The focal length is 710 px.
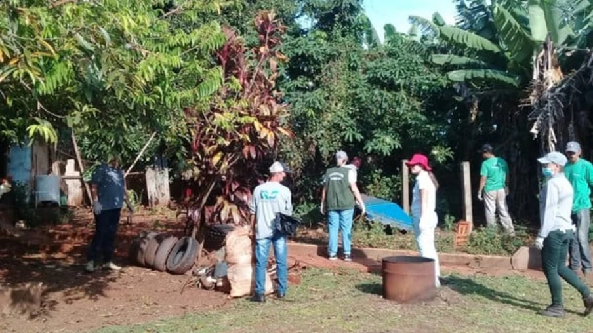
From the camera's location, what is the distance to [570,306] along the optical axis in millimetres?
8312

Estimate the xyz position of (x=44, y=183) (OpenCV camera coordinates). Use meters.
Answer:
(-6.36, 0.42, 17.84)

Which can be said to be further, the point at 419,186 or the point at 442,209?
the point at 442,209

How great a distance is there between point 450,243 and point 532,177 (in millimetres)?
4369

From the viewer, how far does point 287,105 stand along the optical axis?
483 inches

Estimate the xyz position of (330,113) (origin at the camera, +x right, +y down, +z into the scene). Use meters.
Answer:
(0.74, -1.15, 15.14)

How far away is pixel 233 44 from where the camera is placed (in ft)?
36.6

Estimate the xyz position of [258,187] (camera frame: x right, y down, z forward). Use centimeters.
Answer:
(-48, 26, 887)

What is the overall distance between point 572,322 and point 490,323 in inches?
35.0

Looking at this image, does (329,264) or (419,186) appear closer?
(419,186)

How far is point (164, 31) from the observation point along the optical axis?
338 inches

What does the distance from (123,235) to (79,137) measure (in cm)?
313

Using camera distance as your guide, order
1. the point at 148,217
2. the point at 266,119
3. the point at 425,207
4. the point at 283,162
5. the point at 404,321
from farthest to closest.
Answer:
the point at 148,217 → the point at 283,162 → the point at 266,119 → the point at 425,207 → the point at 404,321

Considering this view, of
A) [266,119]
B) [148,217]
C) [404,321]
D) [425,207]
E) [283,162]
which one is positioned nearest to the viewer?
[404,321]

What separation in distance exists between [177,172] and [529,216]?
25.2 feet

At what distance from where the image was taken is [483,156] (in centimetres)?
1436

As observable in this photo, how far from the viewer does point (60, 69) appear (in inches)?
237

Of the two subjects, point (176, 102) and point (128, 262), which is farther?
point (128, 262)

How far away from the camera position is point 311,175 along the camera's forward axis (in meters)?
16.4

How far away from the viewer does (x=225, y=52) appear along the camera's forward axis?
36.4 feet

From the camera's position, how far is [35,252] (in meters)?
12.9

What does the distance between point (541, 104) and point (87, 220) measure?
35.6 feet

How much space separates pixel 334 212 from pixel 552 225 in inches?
173
